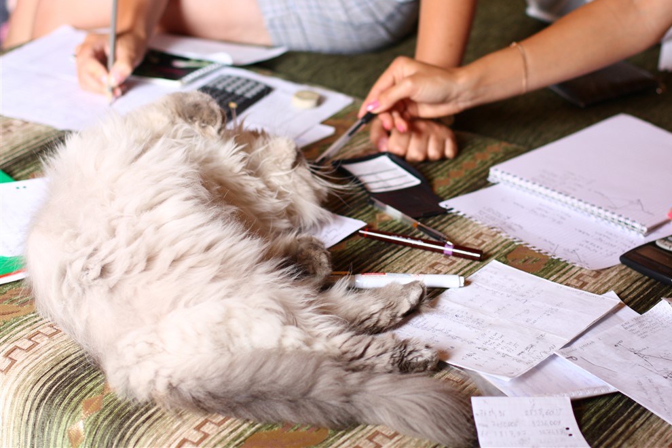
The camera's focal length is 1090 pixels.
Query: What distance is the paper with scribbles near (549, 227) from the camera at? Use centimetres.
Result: around 96.6 centimetres
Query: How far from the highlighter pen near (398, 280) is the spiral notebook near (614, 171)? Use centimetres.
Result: around 27.5 centimetres
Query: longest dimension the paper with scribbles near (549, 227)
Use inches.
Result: around 8.0 inches
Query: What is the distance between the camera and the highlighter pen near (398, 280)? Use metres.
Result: around 0.870 metres
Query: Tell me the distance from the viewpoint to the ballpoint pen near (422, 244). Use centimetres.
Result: around 92.3 centimetres
